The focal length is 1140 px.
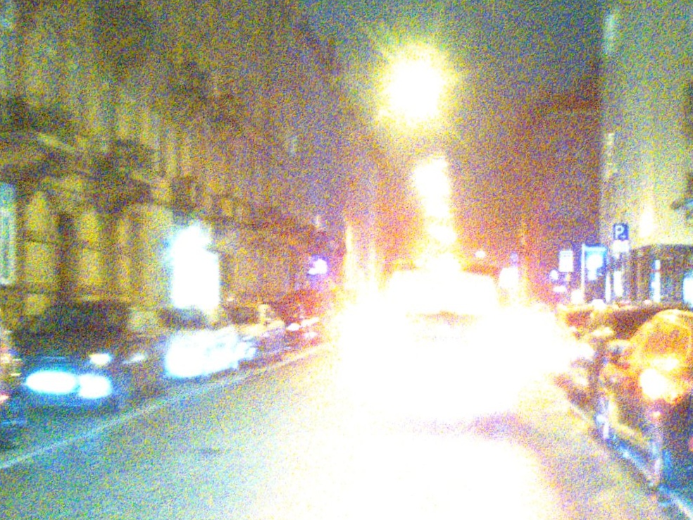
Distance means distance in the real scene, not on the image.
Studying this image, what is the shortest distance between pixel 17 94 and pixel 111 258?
7.31 m

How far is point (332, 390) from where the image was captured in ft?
59.0

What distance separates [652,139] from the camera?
136ft

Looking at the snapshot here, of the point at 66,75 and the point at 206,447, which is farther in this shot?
the point at 66,75

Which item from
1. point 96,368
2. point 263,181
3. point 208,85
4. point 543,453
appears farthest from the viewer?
point 263,181

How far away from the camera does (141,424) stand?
45.1 feet

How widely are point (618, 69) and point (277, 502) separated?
147 ft

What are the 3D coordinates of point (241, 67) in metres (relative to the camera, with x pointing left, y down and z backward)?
(4.48, -7.86, -49.39)

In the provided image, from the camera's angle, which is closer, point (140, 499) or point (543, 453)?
point (140, 499)

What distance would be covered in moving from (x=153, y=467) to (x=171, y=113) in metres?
27.5

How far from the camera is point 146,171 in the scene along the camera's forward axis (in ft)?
113

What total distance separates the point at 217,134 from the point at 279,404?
27725 mm

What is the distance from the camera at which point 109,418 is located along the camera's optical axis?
14583 millimetres

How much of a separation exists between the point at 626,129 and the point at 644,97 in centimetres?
538

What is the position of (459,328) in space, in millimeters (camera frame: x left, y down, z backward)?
(-1326, 769, -13290)

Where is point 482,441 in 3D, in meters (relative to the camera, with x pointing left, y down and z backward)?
(-1.48, 1.88, -12.29)

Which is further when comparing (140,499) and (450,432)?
(450,432)

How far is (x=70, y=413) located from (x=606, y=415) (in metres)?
7.06

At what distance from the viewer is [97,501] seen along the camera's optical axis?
866 centimetres

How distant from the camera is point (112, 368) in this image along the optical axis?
50.5ft

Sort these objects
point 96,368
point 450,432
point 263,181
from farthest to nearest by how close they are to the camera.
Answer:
point 263,181 > point 96,368 > point 450,432

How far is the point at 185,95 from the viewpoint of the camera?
37276mm

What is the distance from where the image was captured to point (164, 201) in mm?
35187
